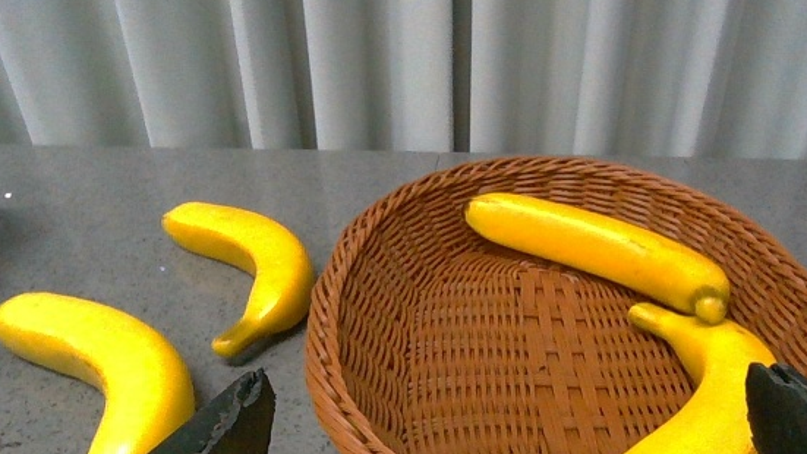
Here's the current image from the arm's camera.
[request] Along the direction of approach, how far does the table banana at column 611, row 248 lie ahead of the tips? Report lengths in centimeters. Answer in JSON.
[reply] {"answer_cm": 25.4}
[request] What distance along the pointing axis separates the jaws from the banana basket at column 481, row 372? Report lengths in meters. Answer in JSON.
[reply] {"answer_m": 0.172}
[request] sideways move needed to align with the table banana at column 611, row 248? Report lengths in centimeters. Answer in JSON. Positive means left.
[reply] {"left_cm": -9.9}
